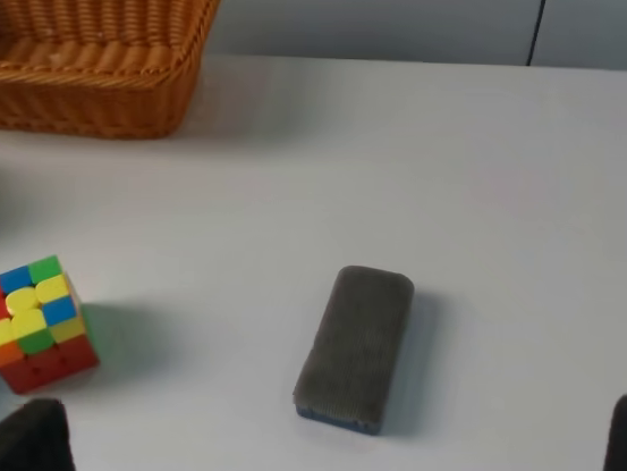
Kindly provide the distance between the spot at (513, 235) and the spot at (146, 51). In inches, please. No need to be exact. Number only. 16
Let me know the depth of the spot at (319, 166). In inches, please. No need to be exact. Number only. 22
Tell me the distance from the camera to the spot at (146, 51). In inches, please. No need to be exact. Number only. 27
